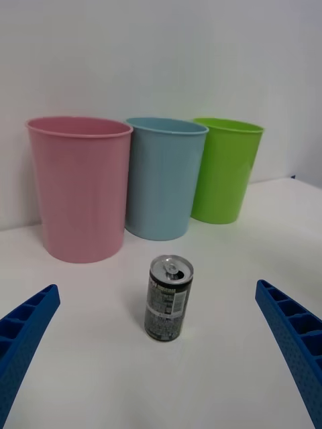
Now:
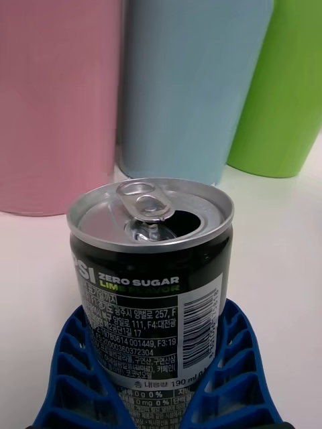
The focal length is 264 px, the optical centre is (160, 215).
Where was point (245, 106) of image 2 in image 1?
[198, 184]
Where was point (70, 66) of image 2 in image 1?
[109, 189]
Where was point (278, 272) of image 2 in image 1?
[219, 280]
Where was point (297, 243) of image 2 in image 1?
[231, 264]
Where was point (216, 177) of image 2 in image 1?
[184, 228]
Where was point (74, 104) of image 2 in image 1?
[110, 204]
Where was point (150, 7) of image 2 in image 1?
[142, 151]
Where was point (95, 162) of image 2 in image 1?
[117, 229]
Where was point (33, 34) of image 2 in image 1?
[95, 181]
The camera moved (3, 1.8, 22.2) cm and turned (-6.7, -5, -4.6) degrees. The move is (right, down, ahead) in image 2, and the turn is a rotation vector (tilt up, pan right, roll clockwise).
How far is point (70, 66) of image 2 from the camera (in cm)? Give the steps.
Match in image 1: (109, 189)
Lens distortion: small
With the camera's turn undone = (109, 189) rotated by (6.7, 5, 4.6) degrees = (135, 155)
Disparity in y = 155 - 66 = 89 px
Pixels from centre = 155 - 215 = -60 px
Depth = (focal length * move down - pixels from centre * move ahead) / disparity = (264 * 1.8 - (-60) * 22.2) / 89 = (475.2 - (-1332)) / 89 = 1807.2 / 89 = 20.3 cm
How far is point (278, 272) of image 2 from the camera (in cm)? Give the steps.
Match in image 1: (219, 280)
Lens distortion: small
With the camera's turn undone = (219, 280) rotated by (6.7, 5, 4.6) degrees = (238, 255)
Disparity in x = 238 - 278 = -40 px
Pixels from centre = 238 - 160 = 78 px
Depth = (focal length * move right - pixels from centre * move ahead) / disparity = (264 * 3 - 78 * 22.2) / (-40) = (792 - 1731.6) / (-40) = -939.6 / (-40) = 23.5 cm
